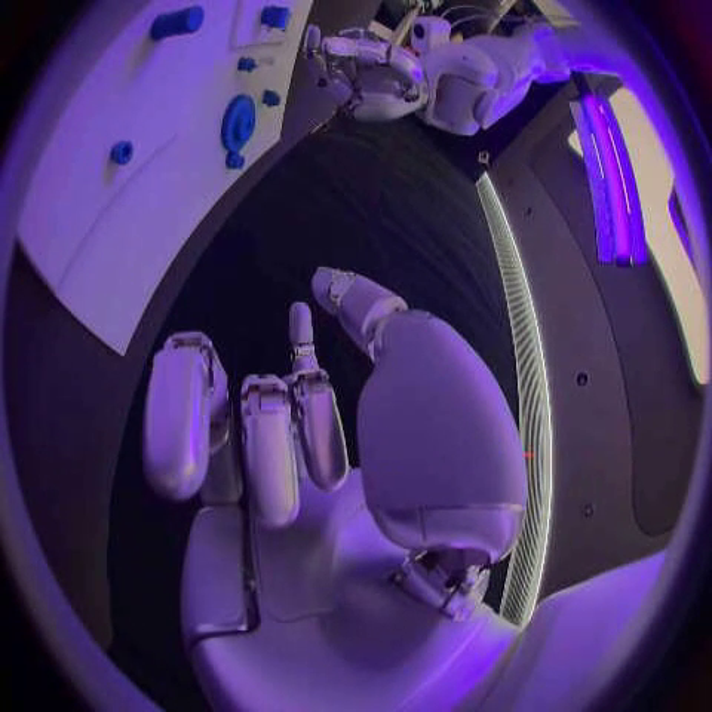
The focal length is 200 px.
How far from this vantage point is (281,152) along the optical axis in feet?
1.095

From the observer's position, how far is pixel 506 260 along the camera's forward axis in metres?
1.367

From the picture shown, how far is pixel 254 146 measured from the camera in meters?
0.225

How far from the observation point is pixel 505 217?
57.78 inches

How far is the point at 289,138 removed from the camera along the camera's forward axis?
0.335 meters

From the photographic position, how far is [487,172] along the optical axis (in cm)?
180.1

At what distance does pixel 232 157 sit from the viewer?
181 mm

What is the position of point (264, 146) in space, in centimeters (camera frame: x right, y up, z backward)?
(-15.0, 29.3, -25.4)

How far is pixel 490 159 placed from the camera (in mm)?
1718

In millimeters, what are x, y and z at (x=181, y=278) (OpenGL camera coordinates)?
(-232, 86, -207)

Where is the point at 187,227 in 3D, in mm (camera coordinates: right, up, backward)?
(-196, 124, -172)

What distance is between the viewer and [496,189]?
163.2 centimetres
